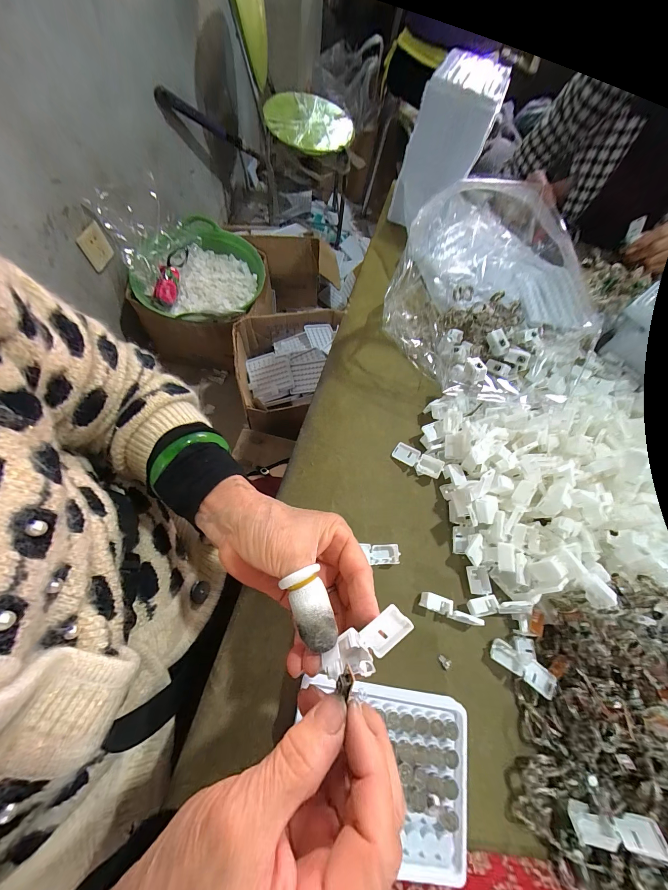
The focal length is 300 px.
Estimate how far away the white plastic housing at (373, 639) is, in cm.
17.0
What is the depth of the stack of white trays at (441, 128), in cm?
44.3
